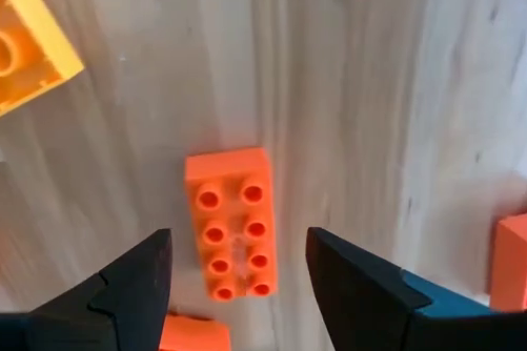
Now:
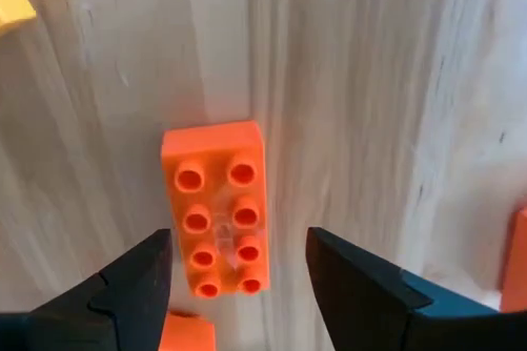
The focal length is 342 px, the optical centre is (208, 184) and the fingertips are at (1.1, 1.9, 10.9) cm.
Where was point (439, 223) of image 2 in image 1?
[428, 233]
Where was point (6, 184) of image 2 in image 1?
[50, 204]
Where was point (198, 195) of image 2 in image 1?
[215, 212]
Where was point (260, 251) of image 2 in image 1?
[269, 259]
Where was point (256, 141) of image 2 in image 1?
[264, 165]
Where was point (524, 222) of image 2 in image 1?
[503, 231]
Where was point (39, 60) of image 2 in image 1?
[83, 103]
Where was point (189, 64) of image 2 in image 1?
[207, 102]
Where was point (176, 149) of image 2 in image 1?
[197, 174]
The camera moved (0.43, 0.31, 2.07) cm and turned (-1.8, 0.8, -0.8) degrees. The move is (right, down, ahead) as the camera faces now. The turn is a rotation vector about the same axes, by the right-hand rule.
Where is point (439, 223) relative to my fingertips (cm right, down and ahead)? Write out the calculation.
In image 1: (428, 233)
Lens distortion: small
Corrected for the turn = (428, 233) rotated by (1.8, -0.8, 0.8) degrees = (420, 225)
Parallax in x = 420 − 439 = -19 px
Pixels from centre = 420 − 208 = 212 px
Depth = (focal length × move right − pixels from centre × move ahead) / parallax = (342 × 0.43 − 212 × 2.07) / (-19) = (147.06 − 438.84) / (-19) = -291.78 / (-19) = 15.4 cm
Right of the camera = (x − centre x) × depth / focal length = (439 − 208) × 15.4 / 342 = 10.4 cm
Down from the camera = (y − centre y) × depth / focal length = (223 − 184) × 15.4 / 342 = 1.8 cm
From the fingertips = (right, down, depth) − fingertips = (10.4, 1.8, 15.4) − (1.1, 1.9, 10.9) = (9.3, -0.1, 4.5) cm
Between the fingers? no
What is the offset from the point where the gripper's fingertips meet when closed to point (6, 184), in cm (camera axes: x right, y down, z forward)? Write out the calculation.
In image 1: (50, 204)
Lens distortion: small
Corrected for the turn = (50, 204) rotated by (1.8, -0.8, 0.8) degrees = (44, 191)
Parallax in x = 44 − 6 = 38 px
Pixels from centre = 44 − 208 = -164 px
Depth = (focal length × move right − pixels from centre × move ahead) / parallax = (342 × 0.43 − (-164) × 2.07) / 38 = (147.06 − (-339.48)) / 38 = 486.54 / 38 = 12.8 cm
Right of the camera = (x − centre x) × depth / focal length = (6 − 208) × 12.8 / 342 = -7.6 cm
Down from the camera = (y − centre y) × depth / focal length = (184 − 184) × 12.8 / 342 = 0.0 cm
From the fingertips = (right, down, depth) − fingertips = (-7.6, 0.0, 12.8) − (1.1, 1.9, 10.9) = (-8.7, -1.9, 1.9) cm
Between the fingers? no
